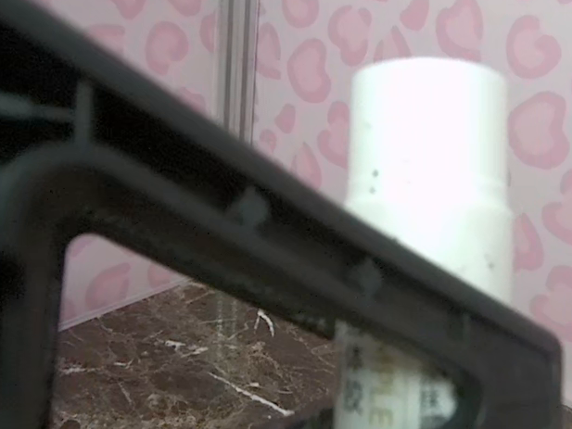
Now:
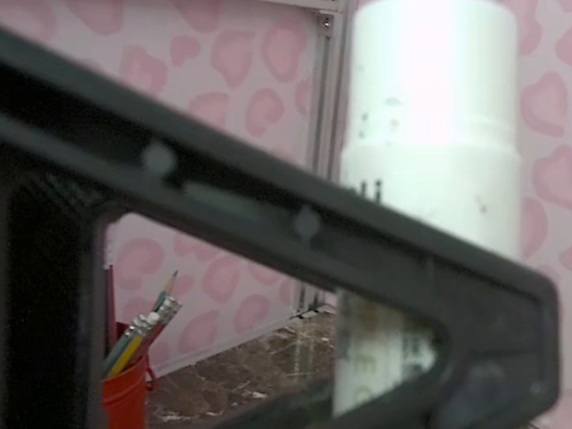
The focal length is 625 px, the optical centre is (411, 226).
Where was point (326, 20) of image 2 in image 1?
out of view
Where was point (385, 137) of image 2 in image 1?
moved
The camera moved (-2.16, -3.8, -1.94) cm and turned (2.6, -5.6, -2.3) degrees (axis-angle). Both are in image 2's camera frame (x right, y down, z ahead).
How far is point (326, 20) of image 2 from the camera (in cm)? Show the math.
In image 1: out of view, so can't triangulate
Depth by eye: about 79.9 cm
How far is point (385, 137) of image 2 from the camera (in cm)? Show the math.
In image 1: it moved, so can't triangulate
Depth by eye: about 7.8 cm
